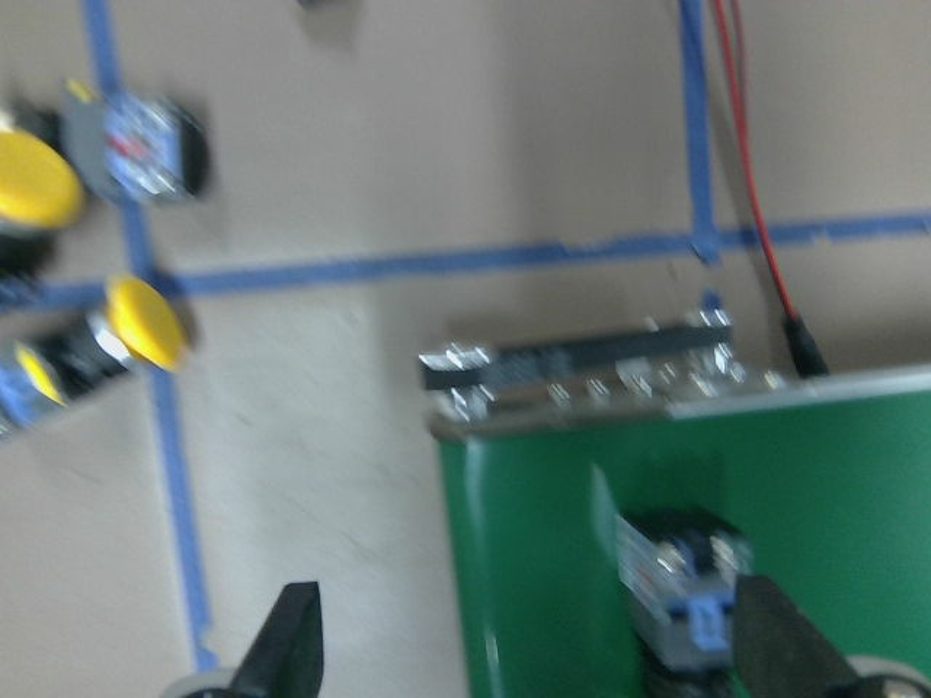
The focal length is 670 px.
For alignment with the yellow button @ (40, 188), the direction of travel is left.
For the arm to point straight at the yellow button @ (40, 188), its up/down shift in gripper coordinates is 10 cm up.
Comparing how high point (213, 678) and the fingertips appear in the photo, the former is lower.
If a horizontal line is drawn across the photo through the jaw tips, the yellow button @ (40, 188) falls above it.
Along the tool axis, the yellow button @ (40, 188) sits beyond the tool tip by 8 cm.
